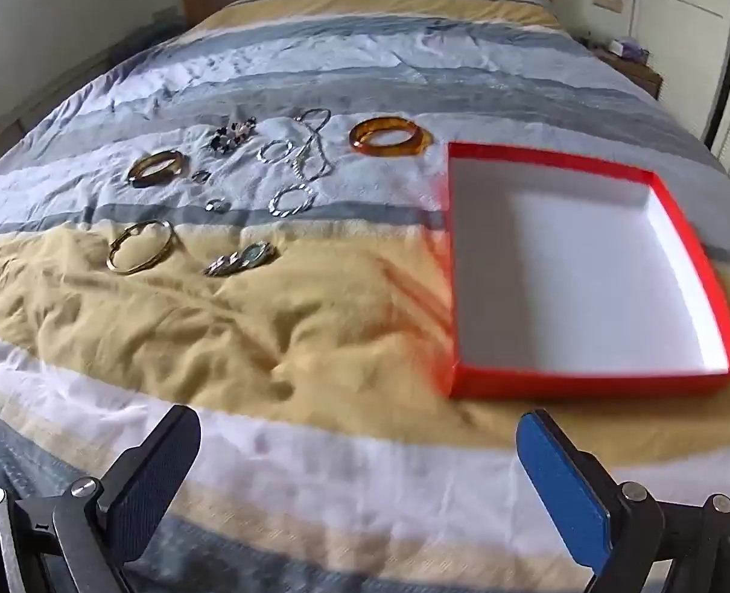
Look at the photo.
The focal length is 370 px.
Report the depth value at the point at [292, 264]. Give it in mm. 262
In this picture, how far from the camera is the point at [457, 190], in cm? 29
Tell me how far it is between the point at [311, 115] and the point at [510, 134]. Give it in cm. 26
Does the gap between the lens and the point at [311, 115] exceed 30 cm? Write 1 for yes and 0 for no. 1
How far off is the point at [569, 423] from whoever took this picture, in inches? 6
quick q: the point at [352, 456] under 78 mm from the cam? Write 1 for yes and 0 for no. 0
